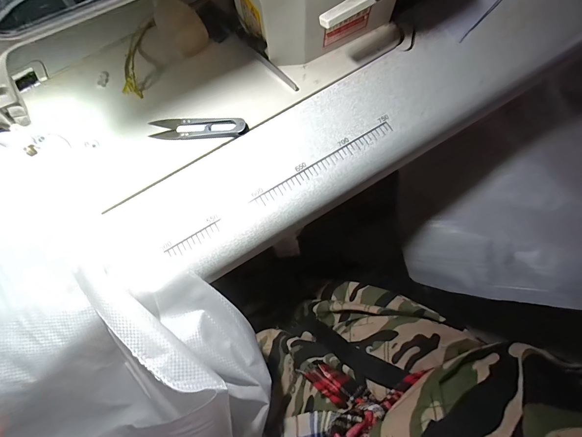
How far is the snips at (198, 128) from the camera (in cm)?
32.7
